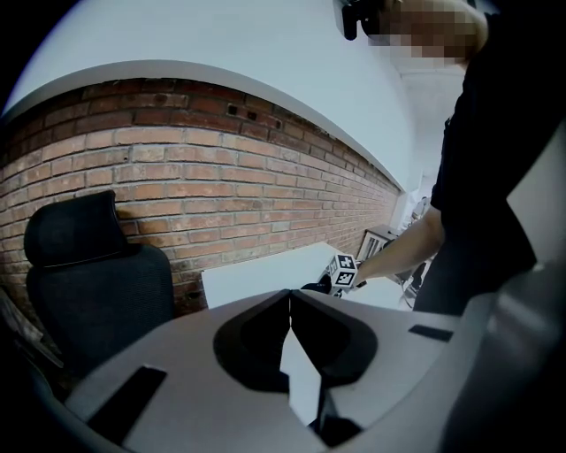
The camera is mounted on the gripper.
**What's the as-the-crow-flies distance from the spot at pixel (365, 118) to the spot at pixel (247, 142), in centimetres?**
71.2

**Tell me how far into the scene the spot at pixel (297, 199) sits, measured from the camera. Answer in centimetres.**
69.6

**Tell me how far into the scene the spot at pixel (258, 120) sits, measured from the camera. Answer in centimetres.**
43.6

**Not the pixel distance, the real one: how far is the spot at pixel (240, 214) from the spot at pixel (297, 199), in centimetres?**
30.9

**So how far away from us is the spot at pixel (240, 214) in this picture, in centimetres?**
54.1

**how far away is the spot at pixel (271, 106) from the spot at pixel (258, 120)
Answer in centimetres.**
9.2

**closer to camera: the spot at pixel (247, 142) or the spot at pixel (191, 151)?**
spot at pixel (191, 151)

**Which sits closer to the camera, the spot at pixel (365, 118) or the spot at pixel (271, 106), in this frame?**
spot at pixel (271, 106)

